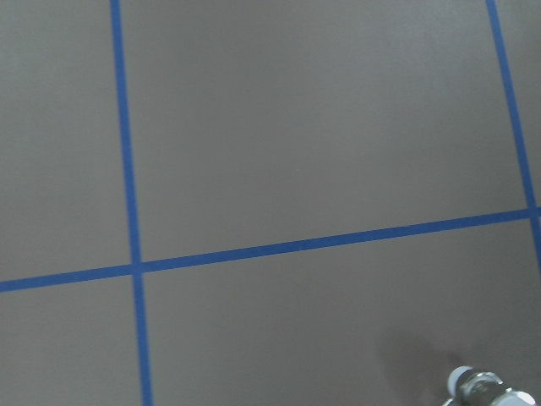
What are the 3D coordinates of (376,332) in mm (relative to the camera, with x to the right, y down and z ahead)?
(103, 125, 383)

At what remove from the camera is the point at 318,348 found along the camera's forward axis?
0.379 meters

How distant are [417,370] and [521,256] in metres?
0.157

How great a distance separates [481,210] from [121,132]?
0.374 metres

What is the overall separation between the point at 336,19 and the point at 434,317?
0.323 metres

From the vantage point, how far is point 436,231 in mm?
396

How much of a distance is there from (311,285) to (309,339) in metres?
0.052

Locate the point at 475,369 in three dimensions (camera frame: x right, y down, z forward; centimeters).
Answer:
(19.5, 15.6, 37.1)

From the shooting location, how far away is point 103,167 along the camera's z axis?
0.389 meters

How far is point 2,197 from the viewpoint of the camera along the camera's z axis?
0.382 m

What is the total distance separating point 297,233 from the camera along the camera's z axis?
0.390 meters

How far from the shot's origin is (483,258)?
1.297ft

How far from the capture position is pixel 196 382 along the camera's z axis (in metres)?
0.371

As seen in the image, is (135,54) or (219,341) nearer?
(219,341)

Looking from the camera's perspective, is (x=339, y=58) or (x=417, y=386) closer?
(x=417, y=386)

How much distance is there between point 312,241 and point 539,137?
10.47 inches

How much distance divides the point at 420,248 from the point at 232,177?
202 millimetres

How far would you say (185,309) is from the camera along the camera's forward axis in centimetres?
37.8

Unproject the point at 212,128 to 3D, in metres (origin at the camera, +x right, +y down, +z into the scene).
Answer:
(-0.059, -0.078, 0.398)

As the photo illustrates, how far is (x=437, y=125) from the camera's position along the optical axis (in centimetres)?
40.9
